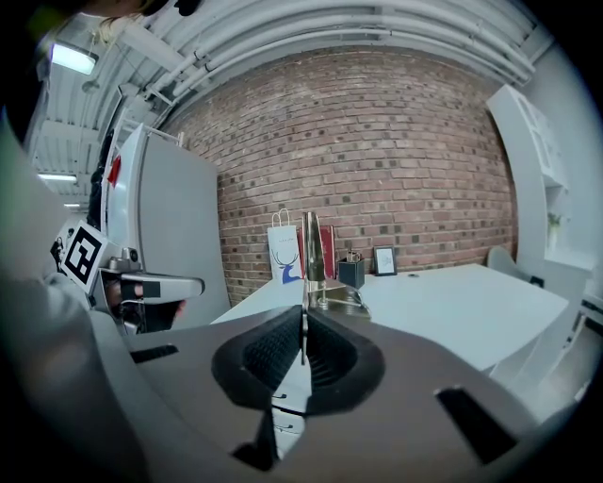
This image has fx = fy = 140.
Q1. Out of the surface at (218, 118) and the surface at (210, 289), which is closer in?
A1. surface at (210, 289)

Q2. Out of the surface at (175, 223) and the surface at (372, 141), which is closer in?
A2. surface at (175, 223)

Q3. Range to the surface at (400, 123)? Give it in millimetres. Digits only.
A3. 575

